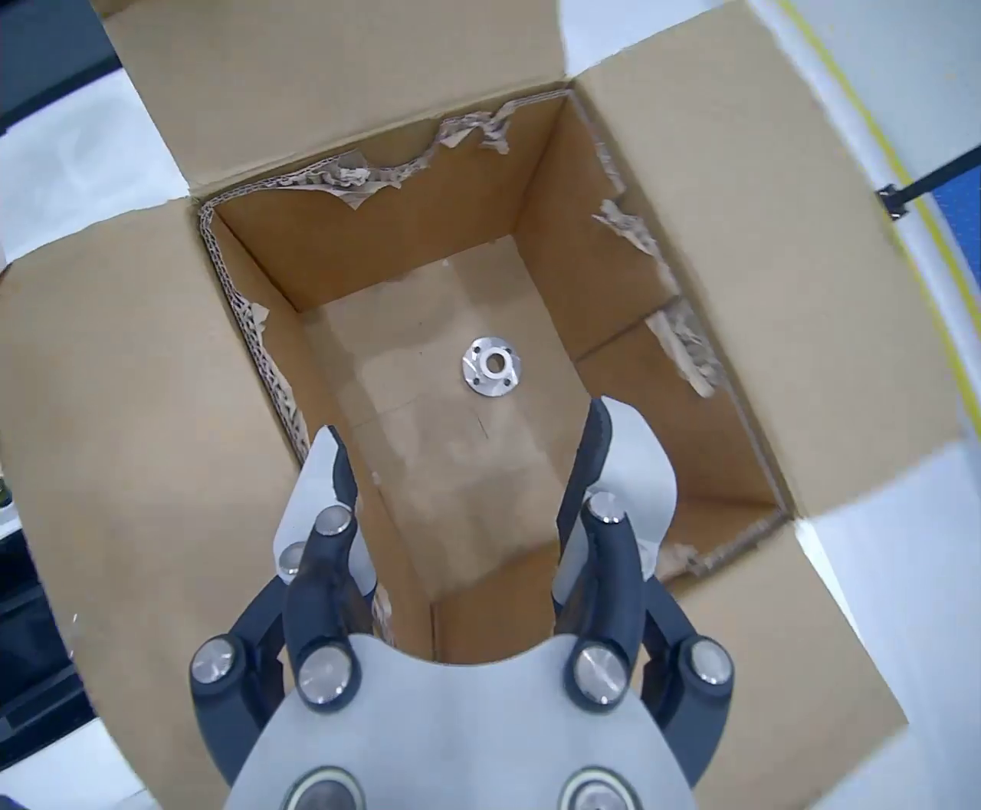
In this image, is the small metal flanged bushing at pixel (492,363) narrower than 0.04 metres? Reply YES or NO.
NO.
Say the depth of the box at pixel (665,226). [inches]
Around 8.3 inches.
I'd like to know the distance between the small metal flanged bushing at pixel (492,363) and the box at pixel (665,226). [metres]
Around 0.184 metres.
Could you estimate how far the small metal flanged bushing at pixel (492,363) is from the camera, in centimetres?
Around 35.2 centimetres.
